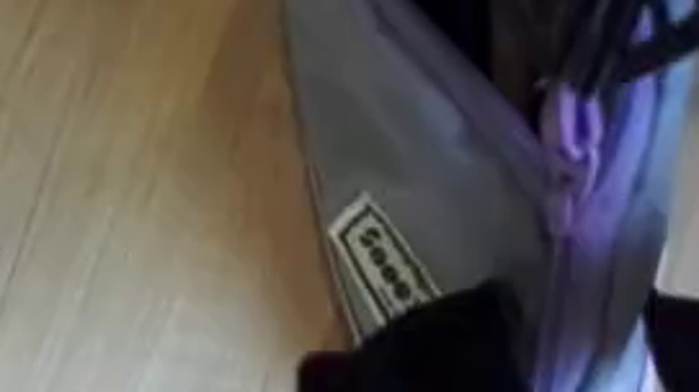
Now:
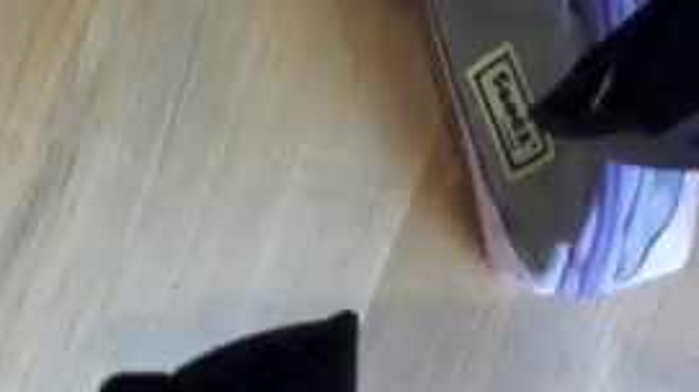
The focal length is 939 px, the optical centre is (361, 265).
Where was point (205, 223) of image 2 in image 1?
out of view
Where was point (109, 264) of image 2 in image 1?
out of view
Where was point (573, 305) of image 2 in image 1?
out of view
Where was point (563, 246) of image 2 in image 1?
moved
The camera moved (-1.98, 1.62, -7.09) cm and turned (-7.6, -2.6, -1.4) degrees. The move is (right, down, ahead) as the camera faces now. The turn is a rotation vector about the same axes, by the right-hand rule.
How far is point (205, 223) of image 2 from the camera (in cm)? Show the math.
In image 1: out of view, so can't triangulate
Estimated depth ~ 34.9 cm
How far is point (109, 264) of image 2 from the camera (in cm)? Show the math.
In image 1: out of view, so can't triangulate
Estimated depth ~ 34.8 cm
